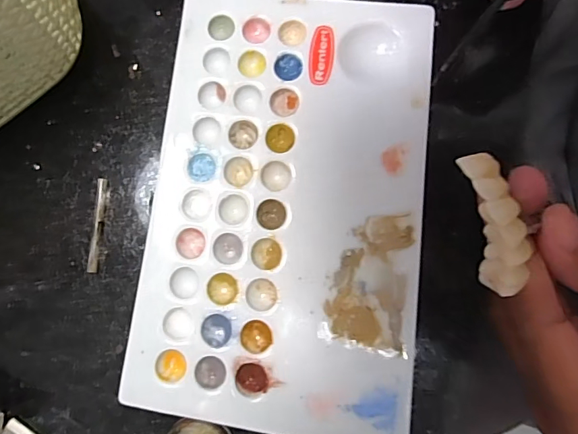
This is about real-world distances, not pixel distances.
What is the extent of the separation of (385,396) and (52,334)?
118mm

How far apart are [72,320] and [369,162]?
0.122 meters

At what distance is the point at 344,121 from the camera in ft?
0.532

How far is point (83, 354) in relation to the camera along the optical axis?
15.9 centimetres

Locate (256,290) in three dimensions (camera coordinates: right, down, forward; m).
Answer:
(-0.012, 0.025, 0.159)

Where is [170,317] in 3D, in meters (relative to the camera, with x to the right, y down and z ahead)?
(-0.041, 0.034, 0.154)

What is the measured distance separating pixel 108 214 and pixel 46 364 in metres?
0.058

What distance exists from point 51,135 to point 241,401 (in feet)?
0.404

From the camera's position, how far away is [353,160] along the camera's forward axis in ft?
0.525

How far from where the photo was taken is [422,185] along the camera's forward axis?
6.35 inches

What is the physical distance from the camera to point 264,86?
0.533 ft

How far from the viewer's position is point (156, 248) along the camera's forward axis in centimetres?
15.5

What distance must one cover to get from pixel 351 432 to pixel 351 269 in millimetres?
50

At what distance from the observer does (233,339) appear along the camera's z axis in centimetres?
15.2

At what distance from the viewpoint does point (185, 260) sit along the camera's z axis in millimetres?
155

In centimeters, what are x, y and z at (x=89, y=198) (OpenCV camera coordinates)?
(-7.8, -0.7, 16.6)

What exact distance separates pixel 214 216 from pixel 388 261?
0.199 ft

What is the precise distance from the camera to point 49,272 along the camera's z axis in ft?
0.532
